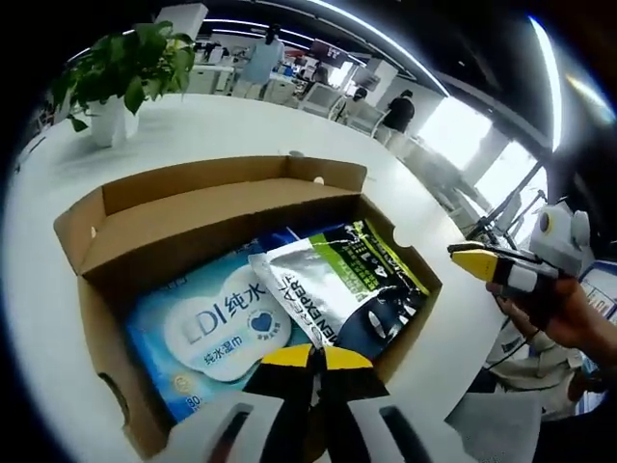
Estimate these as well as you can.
<question>How far from the camera would you say the point at 465,290 is?</question>
<answer>405mm</answer>
<question>How far does the camera sit from the point at 251,372?</question>
<answer>120mm</answer>
<question>I'm trying to figure out if the open shoe box at 193,207 or the point at 154,298 is closer to the camera. Which?</question>
<answer>the point at 154,298</answer>
<question>Q: distance between the point at 323,165 and the open shoe box at 193,207?</question>
<answer>193mm</answer>
<question>Can you tell me whether the point at 415,214 or the point at 364,119 is closer to the camera?</question>
<answer>the point at 415,214</answer>
